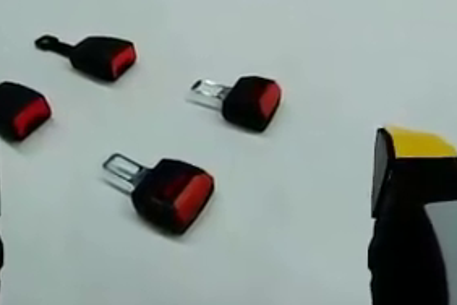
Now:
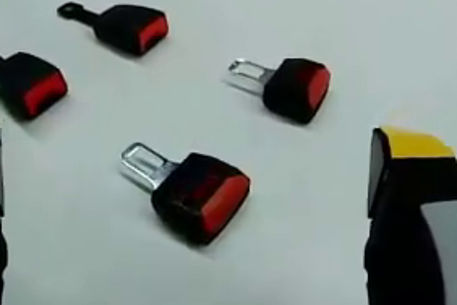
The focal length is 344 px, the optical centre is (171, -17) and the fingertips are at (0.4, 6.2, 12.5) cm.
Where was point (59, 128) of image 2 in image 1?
[46, 147]
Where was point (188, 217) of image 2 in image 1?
[163, 211]
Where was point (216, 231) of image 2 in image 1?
[188, 222]
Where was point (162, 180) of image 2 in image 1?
[139, 183]
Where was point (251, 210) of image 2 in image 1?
[218, 205]
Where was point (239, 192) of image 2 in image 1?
[205, 188]
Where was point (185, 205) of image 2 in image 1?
[160, 200]
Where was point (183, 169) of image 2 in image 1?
[156, 172]
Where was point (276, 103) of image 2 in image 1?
[233, 115]
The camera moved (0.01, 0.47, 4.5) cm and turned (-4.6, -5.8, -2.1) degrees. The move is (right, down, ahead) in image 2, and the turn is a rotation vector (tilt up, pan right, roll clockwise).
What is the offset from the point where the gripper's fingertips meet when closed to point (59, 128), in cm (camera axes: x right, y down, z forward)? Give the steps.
Match in image 1: (46, 147)
Lens distortion: too large to triangulate
Depth by eye ≈ 26.1 cm
Right of the camera ≈ -9.5 cm
Down from the camera ≈ 12.4 cm
From the fingertips = (right, down, depth) − fingertips = (-9.5, 12.4, 26.1) − (0.4, 6.2, 12.5) = (-9.9, 6.2, 13.6) cm
Between the fingers? no
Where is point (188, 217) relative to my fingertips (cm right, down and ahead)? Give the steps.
Match in image 1: (163, 211)
Lens distortion: large, but it has little effect on this depth
With the camera's turn undone = (163, 211) rotated by (4.6, 5.8, 2.1) degrees = (190, 174)
Parallax in y = 174 − 217 = -43 px
Pixels from centre = 174 − (-17) = 191 px
Depth = (focal length × move down − pixels from centre × move ahead) / parallax = (344 × 0.47 − 191 × 4.5) / (-43) = (161.68 − 859.5) / (-43) = -697.82 / (-43) = 16.2 cm
Right of the camera ≈ 1.0 cm
Down from the camera ≈ 13.3 cm
From the fingertips = (right, down, depth) − fingertips = (1.0, 13.3, 16.2) − (0.4, 6.2, 12.5) = (0.6, 7.1, 3.7) cm
Between the fingers? no
